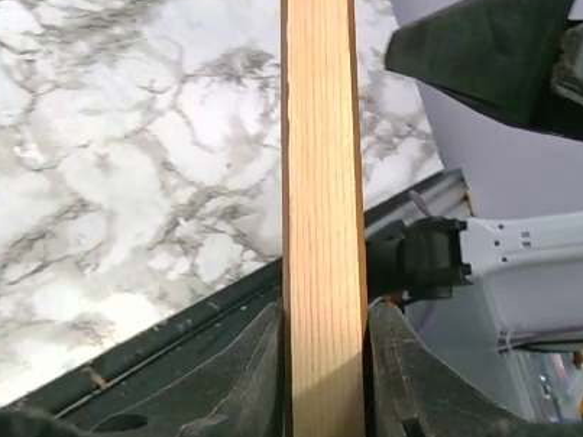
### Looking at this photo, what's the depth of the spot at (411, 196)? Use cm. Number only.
80.1

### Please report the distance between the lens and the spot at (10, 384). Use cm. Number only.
41.0

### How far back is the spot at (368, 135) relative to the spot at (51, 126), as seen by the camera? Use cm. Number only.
29.0

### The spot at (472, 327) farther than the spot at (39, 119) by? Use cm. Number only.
39.1

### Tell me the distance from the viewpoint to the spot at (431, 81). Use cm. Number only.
21.7

